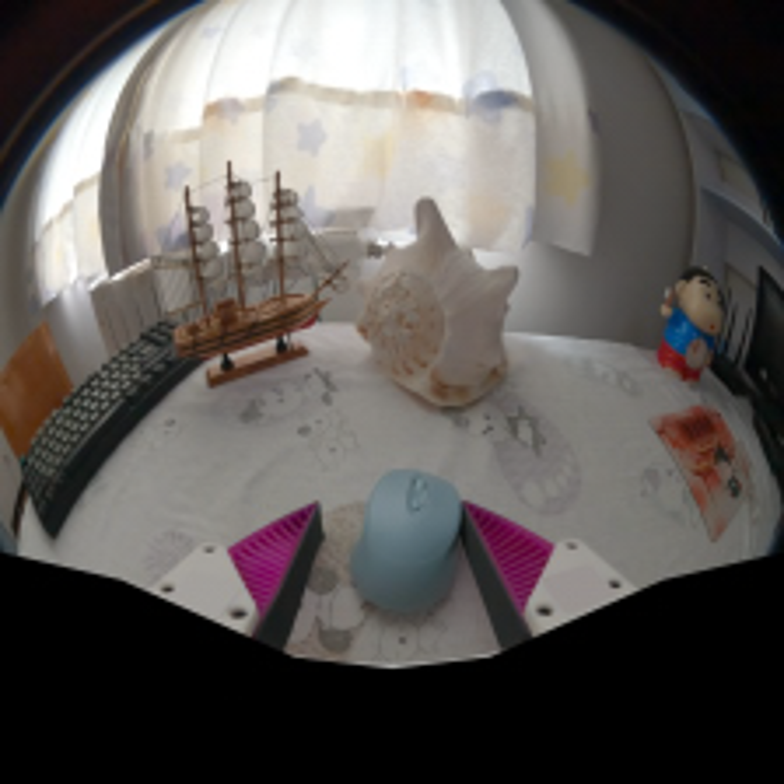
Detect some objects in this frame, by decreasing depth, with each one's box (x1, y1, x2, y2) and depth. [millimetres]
1. wooden model sailing ship: [175, 161, 346, 385]; 280 mm
2. large white seashell: [357, 200, 518, 406]; 279 mm

